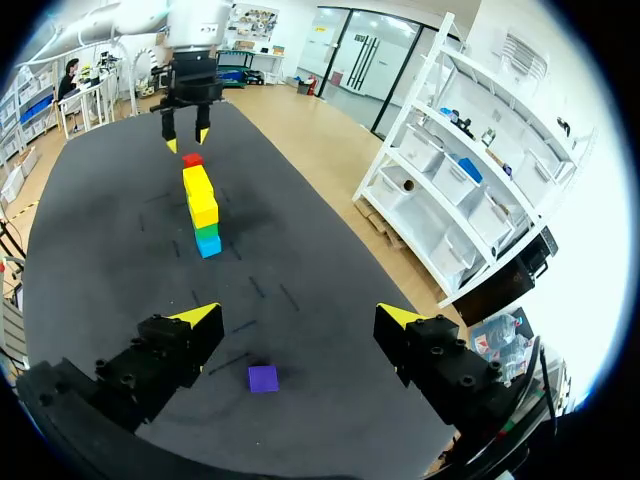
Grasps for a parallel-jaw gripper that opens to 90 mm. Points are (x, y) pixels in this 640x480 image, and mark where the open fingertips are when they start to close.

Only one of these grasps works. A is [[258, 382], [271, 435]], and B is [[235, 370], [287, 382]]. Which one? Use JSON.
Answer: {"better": "B", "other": "finger_hits_object"}

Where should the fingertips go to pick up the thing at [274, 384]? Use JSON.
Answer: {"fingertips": [[238, 379], [282, 376]]}

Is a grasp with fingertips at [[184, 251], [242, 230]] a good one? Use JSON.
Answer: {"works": false, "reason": "misses"}

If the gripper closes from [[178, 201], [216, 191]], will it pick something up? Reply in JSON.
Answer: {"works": true}

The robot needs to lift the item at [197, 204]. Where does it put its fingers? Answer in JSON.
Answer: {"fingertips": [[182, 208], [218, 199]]}

